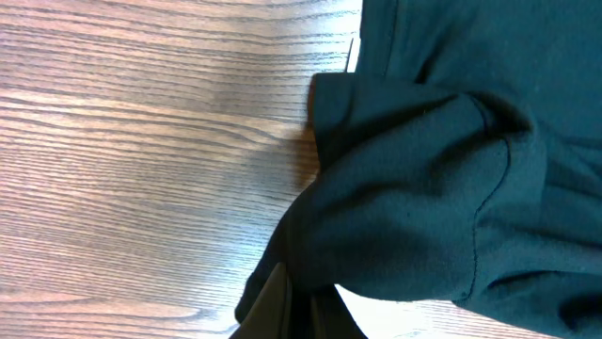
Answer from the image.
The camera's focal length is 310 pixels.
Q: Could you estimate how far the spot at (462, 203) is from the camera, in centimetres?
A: 19.3 cm
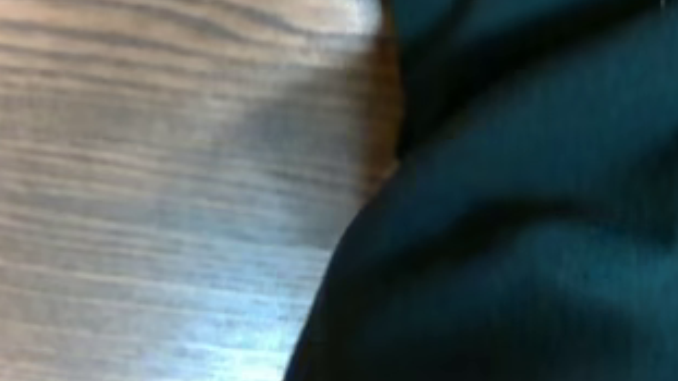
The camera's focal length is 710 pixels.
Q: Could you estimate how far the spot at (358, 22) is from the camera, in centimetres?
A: 19.9 cm
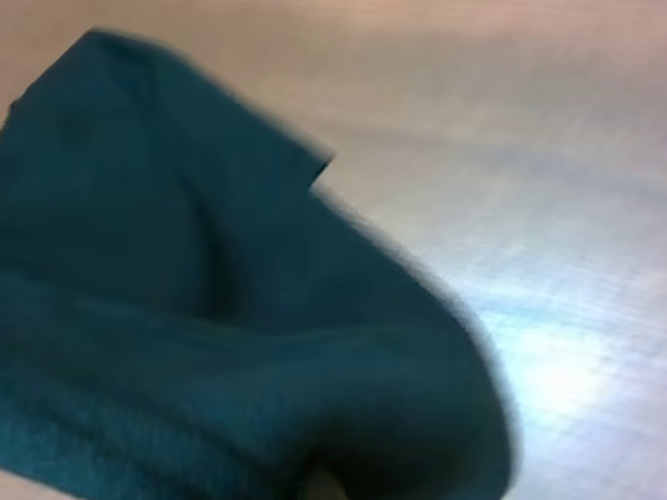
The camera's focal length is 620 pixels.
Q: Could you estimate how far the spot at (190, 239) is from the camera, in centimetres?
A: 42.1 cm
